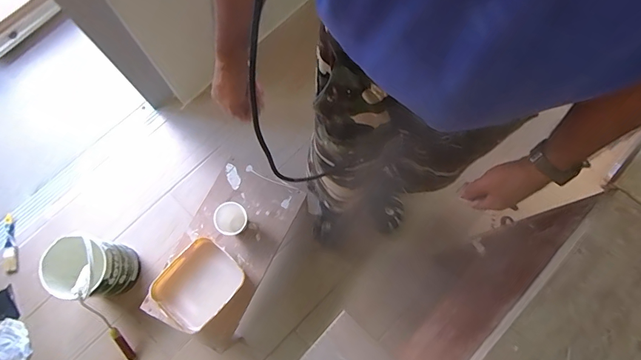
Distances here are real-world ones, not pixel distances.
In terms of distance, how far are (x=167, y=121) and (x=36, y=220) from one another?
0.513m

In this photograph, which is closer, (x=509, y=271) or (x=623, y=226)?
(x=623, y=226)

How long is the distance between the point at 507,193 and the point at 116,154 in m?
1.212

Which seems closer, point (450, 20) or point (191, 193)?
point (450, 20)

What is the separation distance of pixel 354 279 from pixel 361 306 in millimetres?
82

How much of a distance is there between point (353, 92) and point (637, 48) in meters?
0.327

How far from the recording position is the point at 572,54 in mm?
275

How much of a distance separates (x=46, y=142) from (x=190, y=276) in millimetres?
867

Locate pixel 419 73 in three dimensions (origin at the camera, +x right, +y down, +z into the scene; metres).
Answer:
(0.089, -0.095, 0.352)

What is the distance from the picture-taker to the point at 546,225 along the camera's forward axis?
58.1 centimetres

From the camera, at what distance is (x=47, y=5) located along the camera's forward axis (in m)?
1.393

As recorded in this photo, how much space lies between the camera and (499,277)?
57.3 cm

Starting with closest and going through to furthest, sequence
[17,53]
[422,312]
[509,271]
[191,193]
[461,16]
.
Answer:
[461,16] < [509,271] < [422,312] < [191,193] < [17,53]

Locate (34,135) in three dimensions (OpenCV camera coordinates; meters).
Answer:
(-1.013, -0.156, 1.358)

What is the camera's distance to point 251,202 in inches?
38.90

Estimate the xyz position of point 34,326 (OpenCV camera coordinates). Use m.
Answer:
(-0.862, 0.444, 1.130)

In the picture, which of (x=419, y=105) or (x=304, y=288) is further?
(x=304, y=288)

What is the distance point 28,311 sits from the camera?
44.87 inches

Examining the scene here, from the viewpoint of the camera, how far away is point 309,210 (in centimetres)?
120.1

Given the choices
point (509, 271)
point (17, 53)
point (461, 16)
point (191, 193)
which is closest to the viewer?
point (461, 16)

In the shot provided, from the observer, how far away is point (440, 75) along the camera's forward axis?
1.109 ft

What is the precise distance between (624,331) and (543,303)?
0.311 feet

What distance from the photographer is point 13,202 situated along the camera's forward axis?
1269 mm
